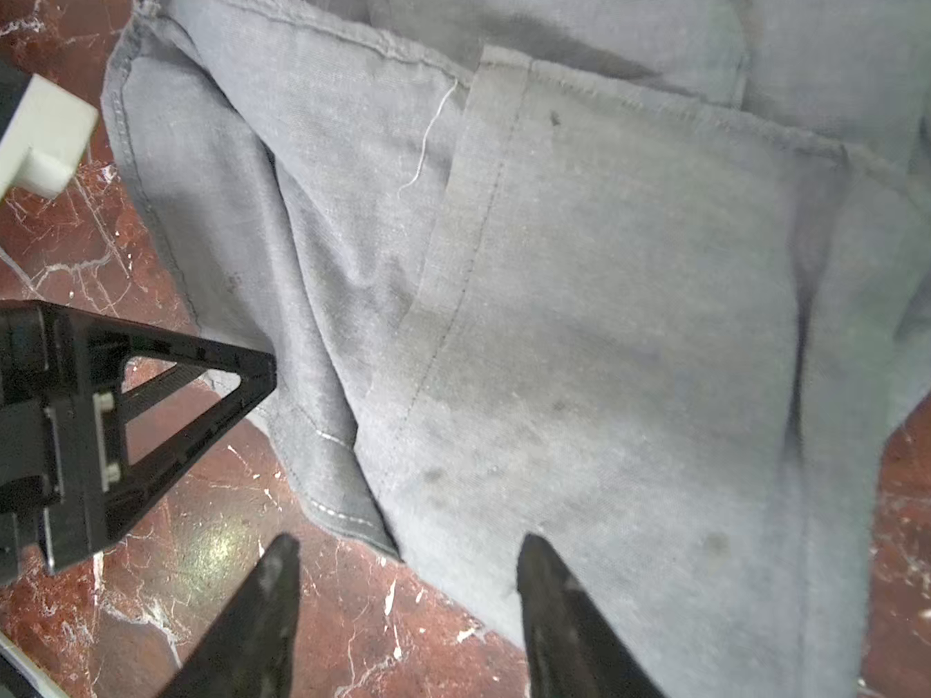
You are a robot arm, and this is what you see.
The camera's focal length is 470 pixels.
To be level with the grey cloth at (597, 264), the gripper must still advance 4.6 cm.
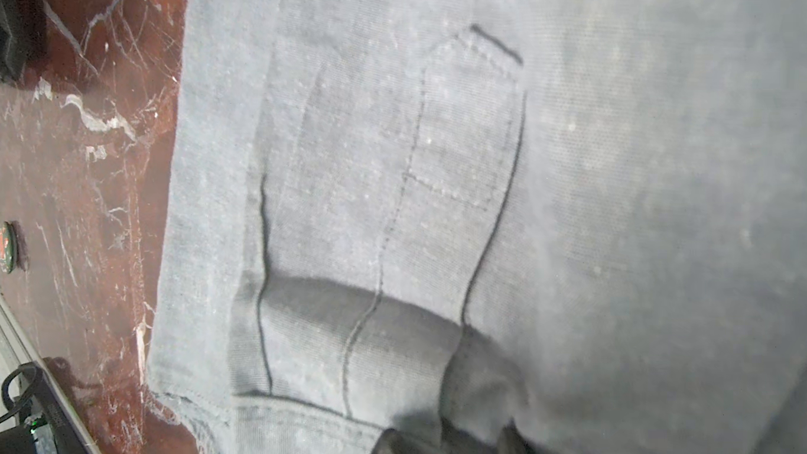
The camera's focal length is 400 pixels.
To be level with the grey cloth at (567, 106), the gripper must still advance 1.3 cm.
